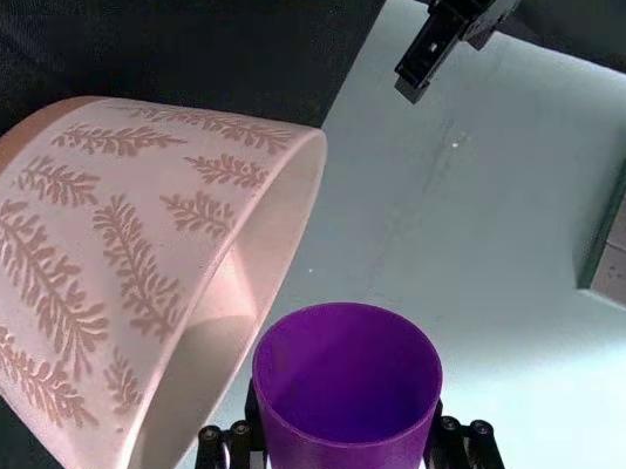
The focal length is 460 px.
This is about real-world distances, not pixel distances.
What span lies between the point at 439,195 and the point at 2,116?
77.6 cm

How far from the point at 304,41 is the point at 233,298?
0.713 feet

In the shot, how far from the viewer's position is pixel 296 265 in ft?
2.73

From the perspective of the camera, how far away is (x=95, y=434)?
10.1 centimetres

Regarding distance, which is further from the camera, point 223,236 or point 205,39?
point 205,39

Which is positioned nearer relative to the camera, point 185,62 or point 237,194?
point 237,194

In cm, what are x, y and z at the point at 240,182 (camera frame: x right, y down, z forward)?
(-1.7, -1.2, 10.8)

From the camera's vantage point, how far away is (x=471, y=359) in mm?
796

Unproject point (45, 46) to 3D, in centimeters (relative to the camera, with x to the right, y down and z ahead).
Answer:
(-7.6, -5.3, 12.7)

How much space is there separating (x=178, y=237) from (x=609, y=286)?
0.87 meters

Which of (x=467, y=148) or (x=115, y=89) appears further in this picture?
(x=467, y=148)

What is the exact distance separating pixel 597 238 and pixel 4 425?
0.88 meters

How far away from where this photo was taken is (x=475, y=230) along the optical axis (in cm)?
82.4

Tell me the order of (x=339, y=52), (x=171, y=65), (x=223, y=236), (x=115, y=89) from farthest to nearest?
1. (x=339, y=52)
2. (x=171, y=65)
3. (x=115, y=89)
4. (x=223, y=236)

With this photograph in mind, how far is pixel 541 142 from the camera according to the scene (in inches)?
33.16

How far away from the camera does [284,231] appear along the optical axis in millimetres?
211

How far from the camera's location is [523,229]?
2.696ft

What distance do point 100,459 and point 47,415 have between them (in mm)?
19

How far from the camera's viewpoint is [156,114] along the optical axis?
133 mm

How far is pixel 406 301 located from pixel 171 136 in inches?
28.87

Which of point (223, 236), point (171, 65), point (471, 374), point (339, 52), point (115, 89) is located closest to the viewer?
point (223, 236)

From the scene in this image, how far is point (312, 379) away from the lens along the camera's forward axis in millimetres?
166

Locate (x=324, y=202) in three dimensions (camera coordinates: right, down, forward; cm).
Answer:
(2.0, -5.9, 84.3)
